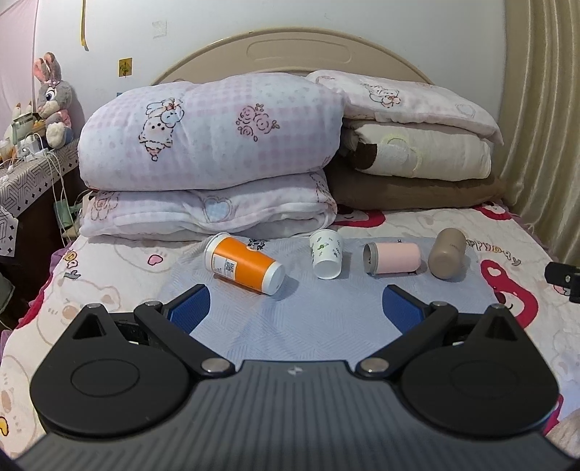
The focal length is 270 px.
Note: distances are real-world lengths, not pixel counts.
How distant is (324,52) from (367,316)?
3.100 ft

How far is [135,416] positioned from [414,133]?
0.804 m

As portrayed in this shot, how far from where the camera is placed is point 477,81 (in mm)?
947

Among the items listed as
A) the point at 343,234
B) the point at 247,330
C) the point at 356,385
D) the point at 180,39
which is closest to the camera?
the point at 356,385

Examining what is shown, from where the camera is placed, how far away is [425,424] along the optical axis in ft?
0.128

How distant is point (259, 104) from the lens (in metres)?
0.518

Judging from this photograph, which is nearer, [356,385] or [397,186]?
[356,385]

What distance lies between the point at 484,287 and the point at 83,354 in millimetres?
661

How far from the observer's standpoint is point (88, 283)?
1.523 ft

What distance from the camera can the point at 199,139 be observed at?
515 millimetres

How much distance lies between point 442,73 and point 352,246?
966 millimetres

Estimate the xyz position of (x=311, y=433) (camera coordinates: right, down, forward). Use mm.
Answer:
(4, 41, 41)

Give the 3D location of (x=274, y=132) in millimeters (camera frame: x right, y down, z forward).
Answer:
(-36, -187, 534)

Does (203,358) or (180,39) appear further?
(180,39)

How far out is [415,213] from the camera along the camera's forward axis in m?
0.777

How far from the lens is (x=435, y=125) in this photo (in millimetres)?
694

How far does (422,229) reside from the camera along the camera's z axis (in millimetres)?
706

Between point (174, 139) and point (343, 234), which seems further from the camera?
point (343, 234)

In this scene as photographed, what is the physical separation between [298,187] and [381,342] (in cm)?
38.3

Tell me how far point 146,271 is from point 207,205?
0.209 meters

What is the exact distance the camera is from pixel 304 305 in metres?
0.460

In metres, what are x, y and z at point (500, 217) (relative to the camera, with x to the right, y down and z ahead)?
(0.736, -0.021, 0.744)

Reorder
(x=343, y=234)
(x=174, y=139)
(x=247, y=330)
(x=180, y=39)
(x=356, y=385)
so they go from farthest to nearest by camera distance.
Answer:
1. (x=180, y=39)
2. (x=343, y=234)
3. (x=174, y=139)
4. (x=247, y=330)
5. (x=356, y=385)
